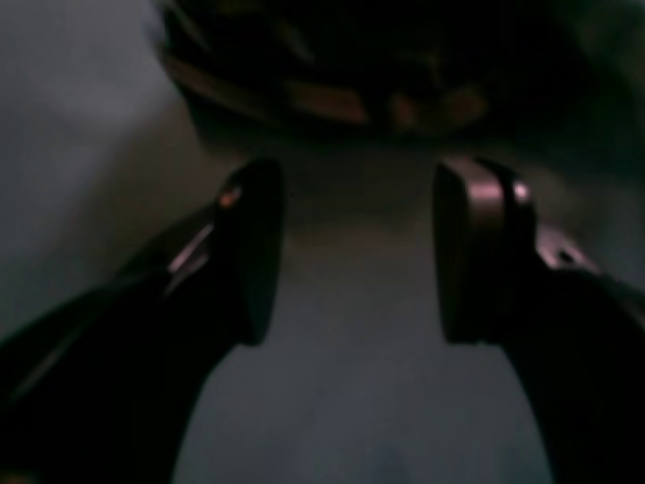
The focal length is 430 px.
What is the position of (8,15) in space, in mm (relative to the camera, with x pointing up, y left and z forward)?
(141, 194, 283)

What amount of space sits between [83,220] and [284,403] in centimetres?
12.9

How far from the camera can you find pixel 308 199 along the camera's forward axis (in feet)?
0.68

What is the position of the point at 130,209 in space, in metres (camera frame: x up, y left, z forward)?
(0.015, 0.090, 0.213)

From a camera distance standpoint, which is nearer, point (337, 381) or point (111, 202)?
point (337, 381)

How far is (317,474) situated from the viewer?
159 mm

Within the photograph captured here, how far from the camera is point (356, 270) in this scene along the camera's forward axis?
0.19 m

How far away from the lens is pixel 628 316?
0.187 ft

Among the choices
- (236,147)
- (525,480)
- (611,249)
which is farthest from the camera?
(236,147)

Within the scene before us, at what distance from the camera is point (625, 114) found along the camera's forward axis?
0.21 meters

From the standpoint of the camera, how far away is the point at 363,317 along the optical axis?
18.1 centimetres

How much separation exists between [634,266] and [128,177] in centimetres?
24.4

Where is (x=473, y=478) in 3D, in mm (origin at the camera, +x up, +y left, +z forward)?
(-87, -56, 152)

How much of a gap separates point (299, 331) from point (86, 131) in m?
0.16

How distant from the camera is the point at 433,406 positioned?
163mm

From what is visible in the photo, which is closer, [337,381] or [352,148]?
[337,381]

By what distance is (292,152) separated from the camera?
22.0 cm

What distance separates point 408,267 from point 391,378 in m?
0.05

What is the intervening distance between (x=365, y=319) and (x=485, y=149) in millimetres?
108

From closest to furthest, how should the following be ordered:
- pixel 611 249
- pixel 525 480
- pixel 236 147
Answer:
pixel 525 480, pixel 611 249, pixel 236 147

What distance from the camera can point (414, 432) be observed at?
0.16 meters

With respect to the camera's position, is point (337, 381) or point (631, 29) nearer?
point (337, 381)

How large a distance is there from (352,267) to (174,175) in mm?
101
